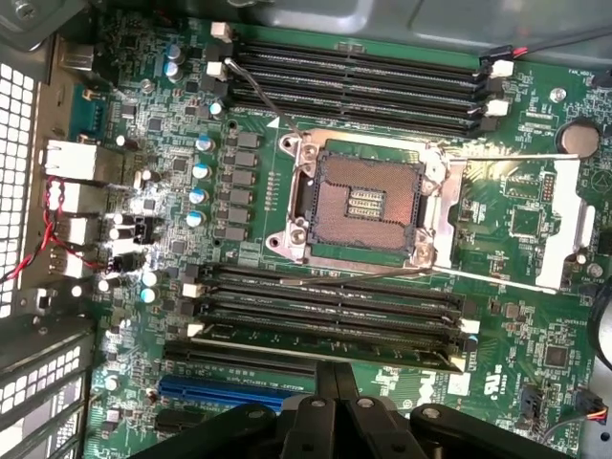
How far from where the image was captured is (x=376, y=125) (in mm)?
210

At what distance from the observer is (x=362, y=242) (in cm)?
21.0

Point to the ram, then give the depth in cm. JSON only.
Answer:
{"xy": [286, 338], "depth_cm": 19.8}

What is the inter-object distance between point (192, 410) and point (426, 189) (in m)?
0.184

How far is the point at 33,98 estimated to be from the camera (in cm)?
17.3

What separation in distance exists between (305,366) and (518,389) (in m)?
0.124

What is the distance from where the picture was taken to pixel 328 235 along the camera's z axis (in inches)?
8.27

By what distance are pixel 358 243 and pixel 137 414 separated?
16.1cm

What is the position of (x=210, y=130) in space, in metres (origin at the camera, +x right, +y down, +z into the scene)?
(-0.053, -0.058, 0.211)

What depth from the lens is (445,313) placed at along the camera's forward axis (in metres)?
0.208

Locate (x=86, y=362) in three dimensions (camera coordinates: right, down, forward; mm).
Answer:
(-123, 73, 210)

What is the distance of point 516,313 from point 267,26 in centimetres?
21.4

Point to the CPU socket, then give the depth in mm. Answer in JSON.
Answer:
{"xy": [368, 201], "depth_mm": 212}

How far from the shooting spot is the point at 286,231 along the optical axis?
0.681ft

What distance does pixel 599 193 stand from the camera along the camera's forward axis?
21.0cm

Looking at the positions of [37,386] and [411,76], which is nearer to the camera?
[37,386]

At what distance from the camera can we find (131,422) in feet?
0.710
